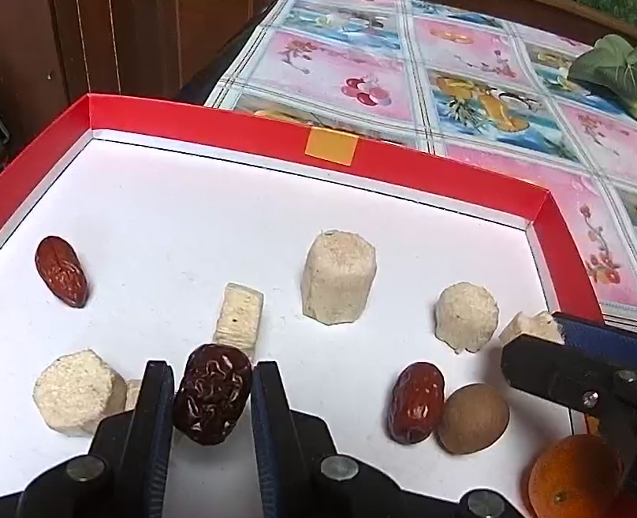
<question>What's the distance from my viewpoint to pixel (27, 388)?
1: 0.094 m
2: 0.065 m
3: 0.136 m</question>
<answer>3</answer>
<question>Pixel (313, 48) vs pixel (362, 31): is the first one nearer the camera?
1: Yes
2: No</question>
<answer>1</answer>
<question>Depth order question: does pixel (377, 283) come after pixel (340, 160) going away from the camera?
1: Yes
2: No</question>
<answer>2</answer>
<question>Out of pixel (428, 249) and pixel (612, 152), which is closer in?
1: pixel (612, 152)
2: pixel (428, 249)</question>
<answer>2</answer>
